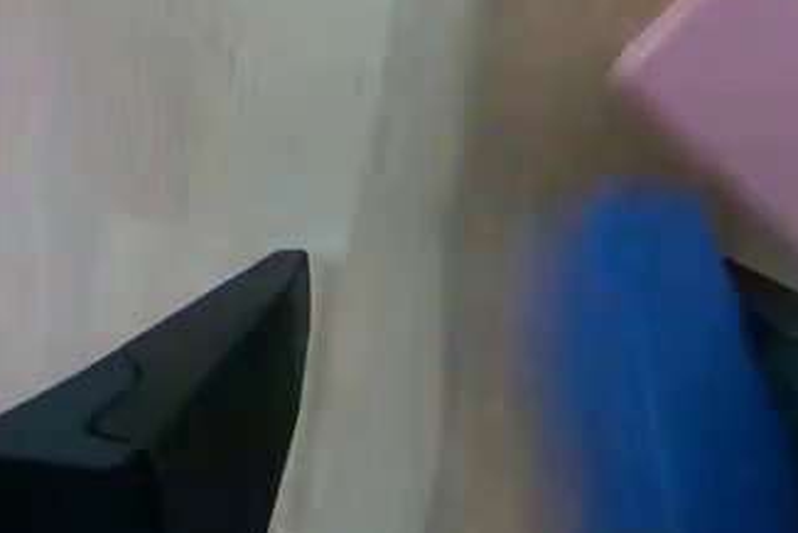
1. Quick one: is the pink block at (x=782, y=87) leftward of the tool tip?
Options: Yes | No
No
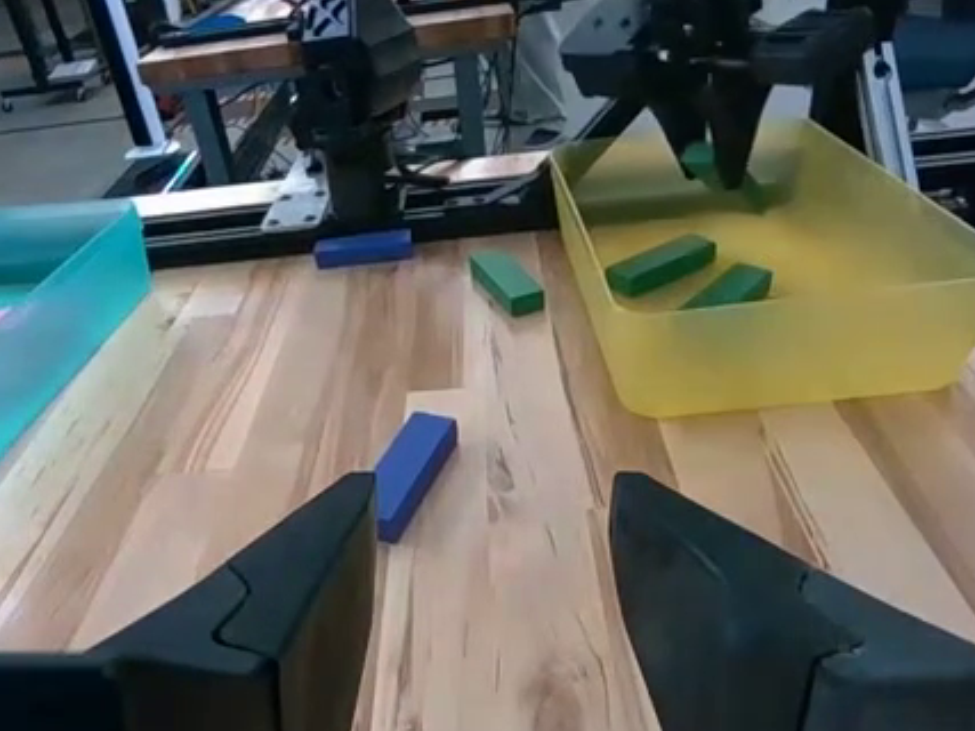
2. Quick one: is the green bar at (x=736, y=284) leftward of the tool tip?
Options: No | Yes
No
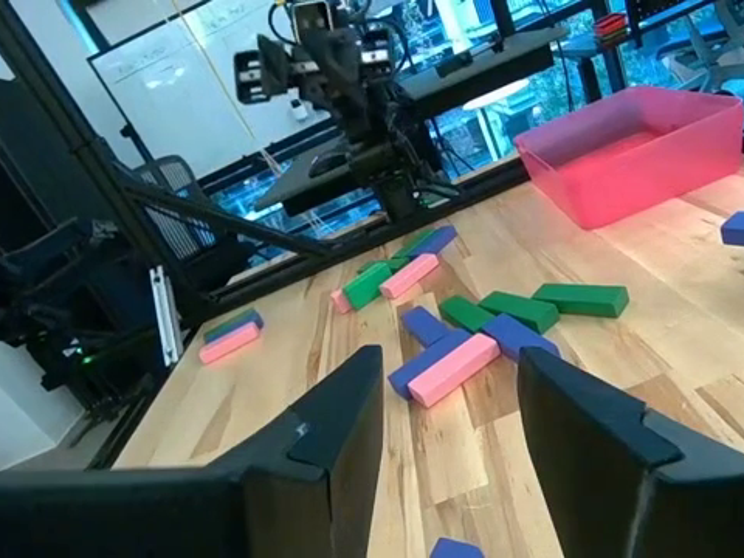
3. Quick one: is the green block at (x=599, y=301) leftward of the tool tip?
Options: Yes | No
No
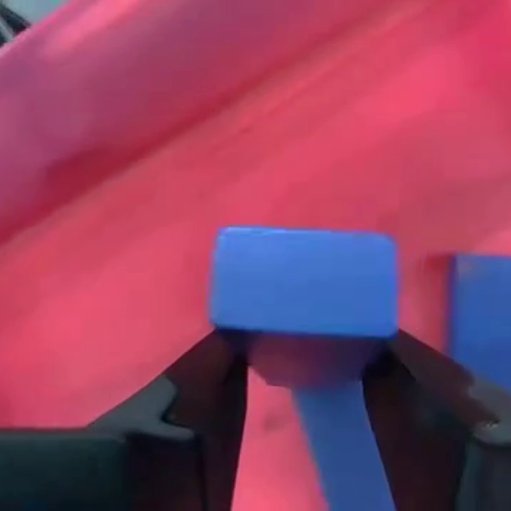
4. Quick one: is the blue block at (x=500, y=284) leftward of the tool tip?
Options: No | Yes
No
